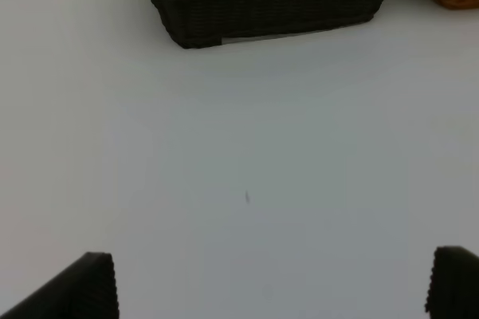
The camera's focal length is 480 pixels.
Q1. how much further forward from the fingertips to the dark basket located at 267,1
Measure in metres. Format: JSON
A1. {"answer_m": 0.395}

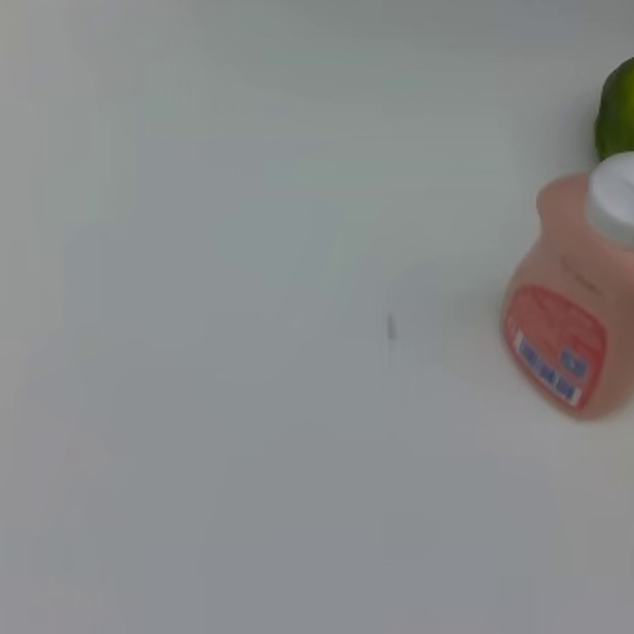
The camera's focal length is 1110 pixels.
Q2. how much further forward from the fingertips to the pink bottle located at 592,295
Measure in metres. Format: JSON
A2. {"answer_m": 0.201}

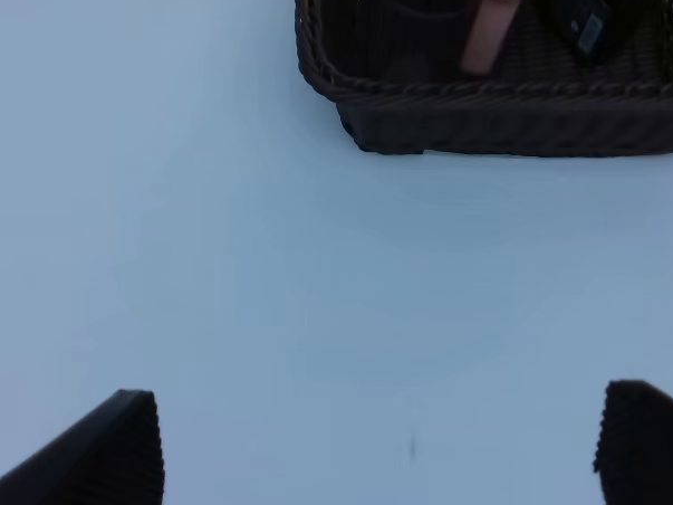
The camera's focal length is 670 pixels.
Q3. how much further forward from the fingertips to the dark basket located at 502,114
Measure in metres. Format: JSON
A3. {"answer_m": 0.262}

